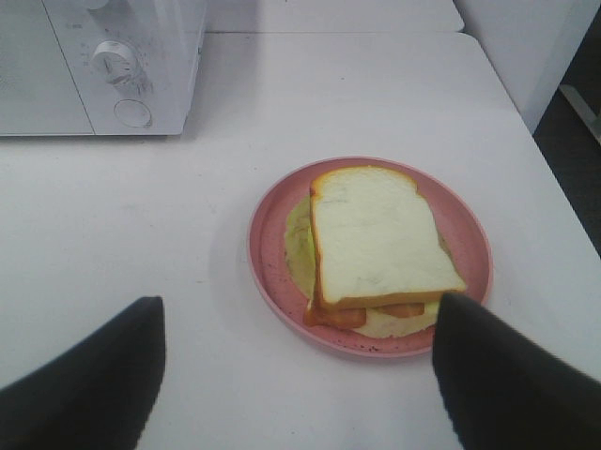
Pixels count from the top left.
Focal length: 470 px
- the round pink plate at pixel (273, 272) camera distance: 41 centimeters
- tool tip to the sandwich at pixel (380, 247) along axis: 24 centimeters
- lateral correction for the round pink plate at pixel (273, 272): Left
